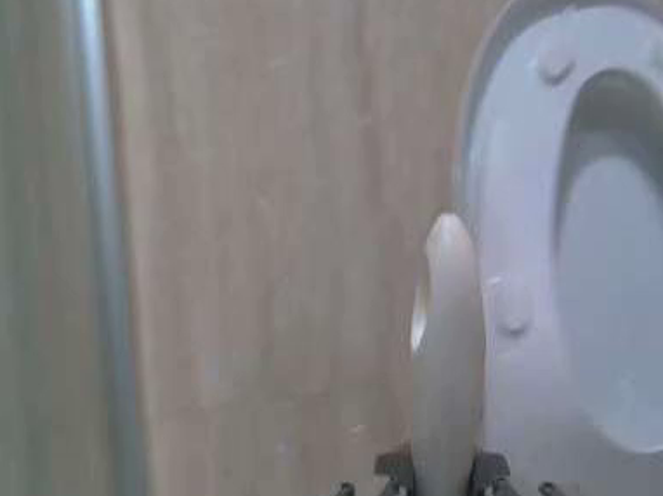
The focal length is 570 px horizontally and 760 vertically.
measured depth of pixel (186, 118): 31.3 inches.
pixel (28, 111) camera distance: 30.7 inches.
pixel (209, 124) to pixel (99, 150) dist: 5.4 inches.
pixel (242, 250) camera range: 30.9 inches.
